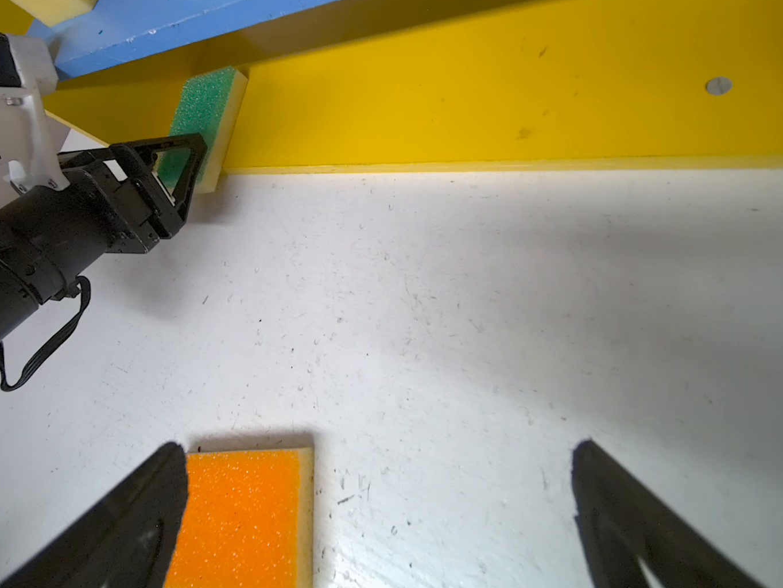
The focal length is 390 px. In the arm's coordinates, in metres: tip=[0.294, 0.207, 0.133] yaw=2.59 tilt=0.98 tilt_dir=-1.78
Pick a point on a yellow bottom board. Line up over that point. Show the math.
Yellow bottom board: pixel (486, 127)
Spot straight below the gripper: (487, 444)
Offset right in the image: about 0.024 m
Offset up in the image: about 0.164 m
Image right, in the arm's axes = (cos(yaw), sin(yaw)) = (cos(2.59), sin(2.59)) = (-0.852, 0.524)
Image up, in the arm's axes = (-sin(yaw), cos(yaw)) = (-0.524, -0.852)
Move = offset right * image right + offset up * image up = 0.024 * (-0.852, 0.524) + 0.164 * (-0.524, -0.852) = (-0.106, -0.127) m
Goal = tip + move = (0.294, 0.207) + (-0.106, -0.127) = (0.188, 0.080) m
Distance to move = sqrt((-0.106)^2 + (-0.127)^2) = 0.165 m
Lined up before moving (within 0.02 m)? 0.165 >= 0.02, so no
